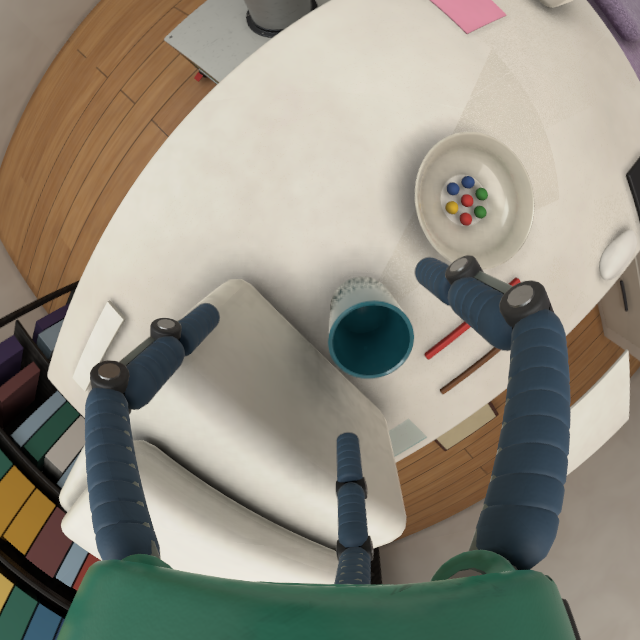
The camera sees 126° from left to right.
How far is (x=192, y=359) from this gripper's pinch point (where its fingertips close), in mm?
87

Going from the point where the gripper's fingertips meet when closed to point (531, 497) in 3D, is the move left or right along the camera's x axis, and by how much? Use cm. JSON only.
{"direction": "right", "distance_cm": 3.0}

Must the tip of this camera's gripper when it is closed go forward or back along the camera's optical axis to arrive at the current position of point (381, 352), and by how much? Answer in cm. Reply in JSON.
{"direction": "forward", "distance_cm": 14.0}

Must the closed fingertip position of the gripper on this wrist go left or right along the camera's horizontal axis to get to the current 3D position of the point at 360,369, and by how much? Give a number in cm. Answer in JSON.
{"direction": "right", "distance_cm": 3.6}

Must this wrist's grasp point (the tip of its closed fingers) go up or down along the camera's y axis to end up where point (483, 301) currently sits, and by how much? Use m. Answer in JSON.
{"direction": "up", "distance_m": 0.024}

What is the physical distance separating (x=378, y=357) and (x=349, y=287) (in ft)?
0.263

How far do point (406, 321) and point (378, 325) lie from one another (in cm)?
10.5

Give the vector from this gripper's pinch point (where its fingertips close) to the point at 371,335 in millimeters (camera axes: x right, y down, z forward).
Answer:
(59, 1, 183)

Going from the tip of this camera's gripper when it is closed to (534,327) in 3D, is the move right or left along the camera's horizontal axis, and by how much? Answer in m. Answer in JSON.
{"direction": "right", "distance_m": 0.048}

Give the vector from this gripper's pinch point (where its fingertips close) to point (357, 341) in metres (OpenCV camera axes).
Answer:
(0.040, 0.007, 0.173)

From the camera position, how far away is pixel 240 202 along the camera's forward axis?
0.310 meters

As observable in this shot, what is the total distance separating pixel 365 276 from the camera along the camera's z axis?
1.115 feet

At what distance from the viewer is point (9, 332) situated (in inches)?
35.21

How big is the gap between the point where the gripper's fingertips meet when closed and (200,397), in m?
0.085

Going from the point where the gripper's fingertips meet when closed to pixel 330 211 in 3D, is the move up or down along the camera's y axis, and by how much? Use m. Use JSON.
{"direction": "up", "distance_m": 0.141}

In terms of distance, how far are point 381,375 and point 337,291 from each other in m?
0.109

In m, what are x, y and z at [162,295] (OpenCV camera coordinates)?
(-0.216, -0.034, 0.357)

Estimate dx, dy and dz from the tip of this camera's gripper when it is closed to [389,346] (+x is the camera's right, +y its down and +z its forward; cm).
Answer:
(7.0, 1.0, 13.8)

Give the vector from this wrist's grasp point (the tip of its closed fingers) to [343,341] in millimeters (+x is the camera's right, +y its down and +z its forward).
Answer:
(22, 6, 156)

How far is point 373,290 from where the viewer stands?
0.278m
